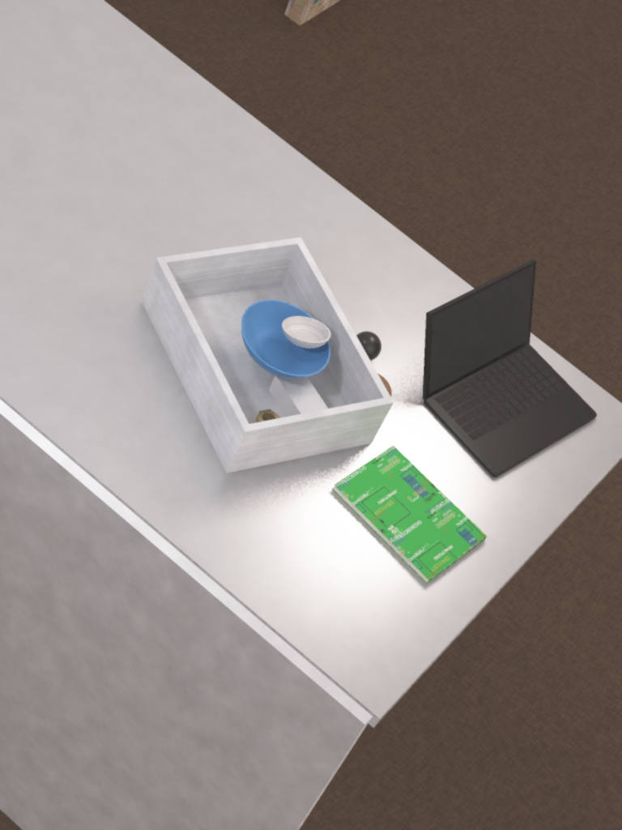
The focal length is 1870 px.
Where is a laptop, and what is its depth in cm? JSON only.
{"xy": [496, 375], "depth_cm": 358.2}
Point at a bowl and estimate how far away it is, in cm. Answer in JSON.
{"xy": [275, 344], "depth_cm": 340.6}
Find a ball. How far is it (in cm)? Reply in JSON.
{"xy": [370, 344], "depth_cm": 347.8}
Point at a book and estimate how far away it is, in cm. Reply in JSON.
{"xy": [409, 513], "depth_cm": 330.6}
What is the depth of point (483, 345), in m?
3.55
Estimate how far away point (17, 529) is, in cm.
306.1
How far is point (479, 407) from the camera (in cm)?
351.6
